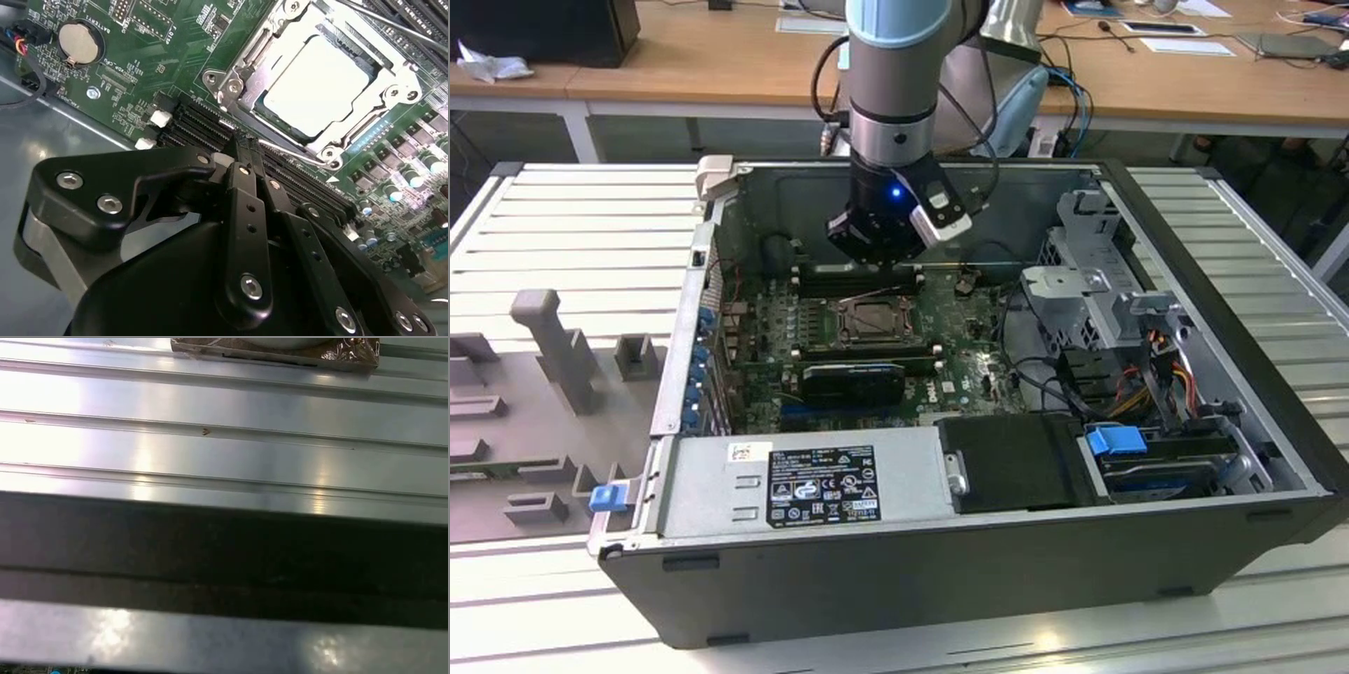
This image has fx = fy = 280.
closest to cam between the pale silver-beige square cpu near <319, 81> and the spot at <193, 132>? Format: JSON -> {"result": "pale silver-beige square cpu near <319, 81>"}
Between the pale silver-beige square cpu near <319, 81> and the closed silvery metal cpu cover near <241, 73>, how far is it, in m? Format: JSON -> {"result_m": 0.04}
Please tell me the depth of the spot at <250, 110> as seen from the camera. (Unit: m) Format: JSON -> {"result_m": 0.15}
